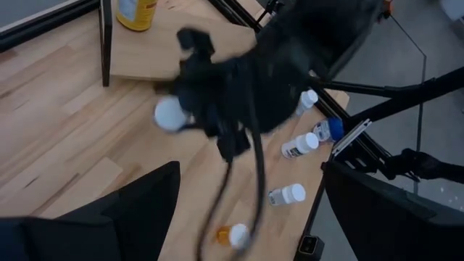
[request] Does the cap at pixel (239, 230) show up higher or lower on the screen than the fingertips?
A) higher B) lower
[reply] B
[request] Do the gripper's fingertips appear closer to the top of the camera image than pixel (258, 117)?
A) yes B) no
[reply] B
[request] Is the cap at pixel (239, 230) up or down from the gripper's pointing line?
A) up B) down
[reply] B
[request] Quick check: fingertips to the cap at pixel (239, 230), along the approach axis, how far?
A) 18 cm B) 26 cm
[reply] B
